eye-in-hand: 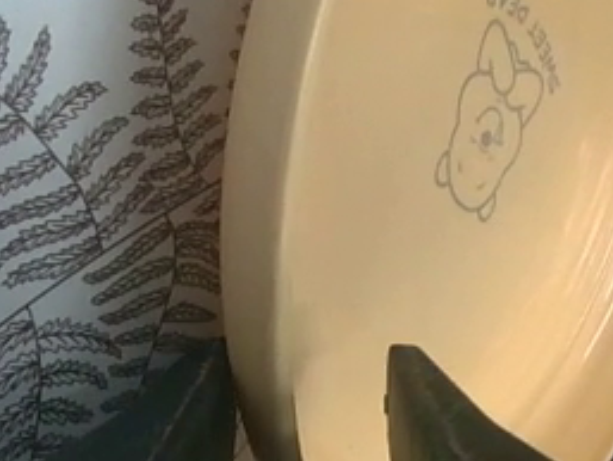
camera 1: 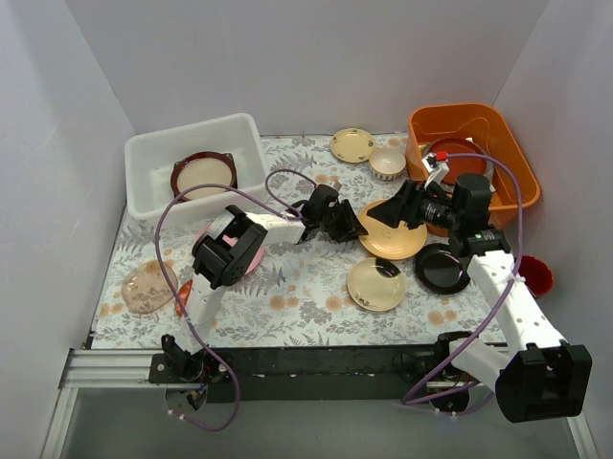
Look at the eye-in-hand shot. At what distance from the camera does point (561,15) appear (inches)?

Somewhere near 8.1 inches.

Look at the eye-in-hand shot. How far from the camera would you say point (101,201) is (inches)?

Roughly 4.9 inches from the viewpoint.

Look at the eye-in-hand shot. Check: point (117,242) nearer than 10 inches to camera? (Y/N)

Y

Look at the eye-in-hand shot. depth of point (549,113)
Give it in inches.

About 8.4 inches from the camera.

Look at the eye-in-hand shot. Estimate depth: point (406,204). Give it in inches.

6.9 inches from the camera.

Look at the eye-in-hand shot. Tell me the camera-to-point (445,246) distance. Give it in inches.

Estimated at 7.5 inches.

